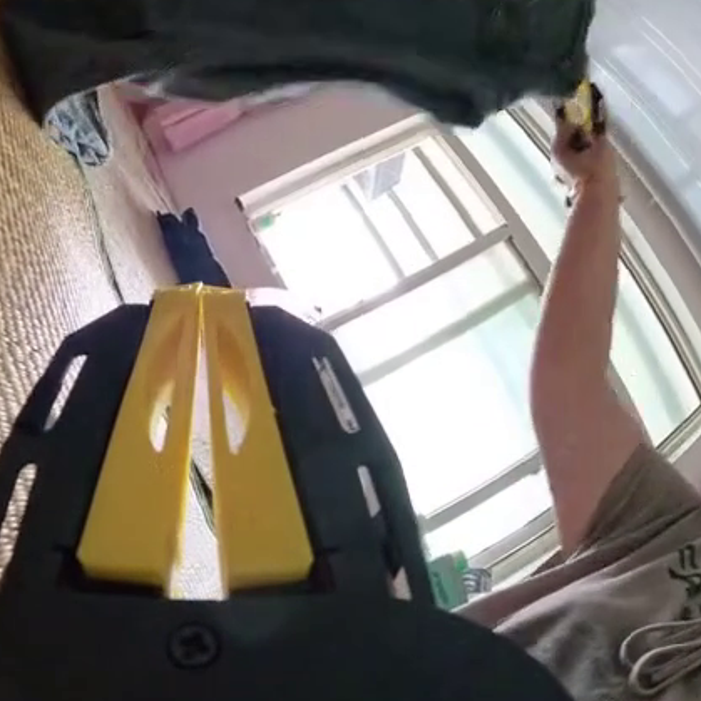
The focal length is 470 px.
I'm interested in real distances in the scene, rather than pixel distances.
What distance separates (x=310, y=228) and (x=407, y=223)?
595 millimetres

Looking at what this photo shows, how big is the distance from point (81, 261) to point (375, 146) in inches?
109.84

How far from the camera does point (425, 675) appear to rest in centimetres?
5.2

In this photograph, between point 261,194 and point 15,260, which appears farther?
point 261,194

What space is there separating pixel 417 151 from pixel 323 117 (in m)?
0.667

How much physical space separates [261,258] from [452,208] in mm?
1245

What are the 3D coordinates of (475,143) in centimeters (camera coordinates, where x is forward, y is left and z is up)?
(295.1, -89.5, 132.3)

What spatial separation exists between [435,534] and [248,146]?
243.1 centimetres

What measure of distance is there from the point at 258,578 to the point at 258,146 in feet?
9.508

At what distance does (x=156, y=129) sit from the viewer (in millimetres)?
2463

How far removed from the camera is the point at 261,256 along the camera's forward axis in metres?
2.486

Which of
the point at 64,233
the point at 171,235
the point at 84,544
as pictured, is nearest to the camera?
the point at 84,544

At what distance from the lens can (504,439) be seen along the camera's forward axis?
2568 mm

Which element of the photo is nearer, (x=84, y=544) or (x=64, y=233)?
(x=84, y=544)

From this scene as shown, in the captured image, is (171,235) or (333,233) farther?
(333,233)

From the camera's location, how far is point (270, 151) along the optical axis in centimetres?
262.6

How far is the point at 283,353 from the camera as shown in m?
0.099

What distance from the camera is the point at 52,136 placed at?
0.388 metres

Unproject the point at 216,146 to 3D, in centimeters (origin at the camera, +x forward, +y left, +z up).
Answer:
(259.0, 77.3, 124.0)

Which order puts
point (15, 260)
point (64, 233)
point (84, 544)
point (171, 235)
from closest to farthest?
point (84, 544), point (15, 260), point (64, 233), point (171, 235)

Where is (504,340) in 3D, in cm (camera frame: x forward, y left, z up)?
(268.3, -88.0, 4.1)

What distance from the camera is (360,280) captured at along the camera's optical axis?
2.714m

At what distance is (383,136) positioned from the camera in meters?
2.820
